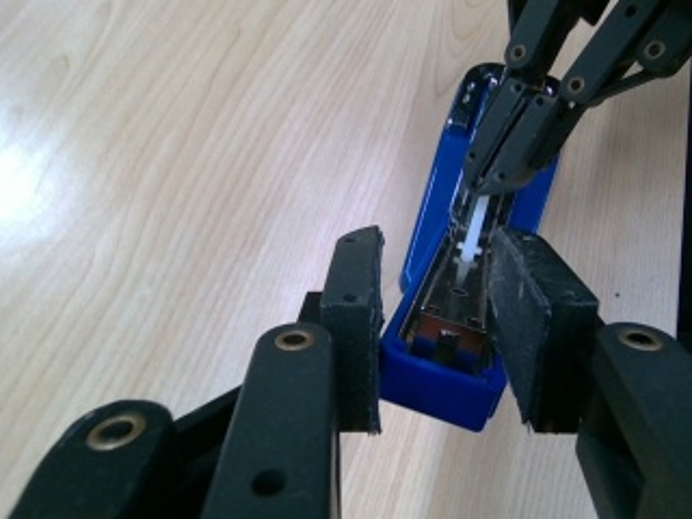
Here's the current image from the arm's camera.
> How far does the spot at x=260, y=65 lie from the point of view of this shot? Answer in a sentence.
It's about 27.4 centimeters away.
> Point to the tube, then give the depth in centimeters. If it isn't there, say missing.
missing
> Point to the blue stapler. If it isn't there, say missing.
x=450, y=379
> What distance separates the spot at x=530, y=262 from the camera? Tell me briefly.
Somewhere near 8.6 centimeters.
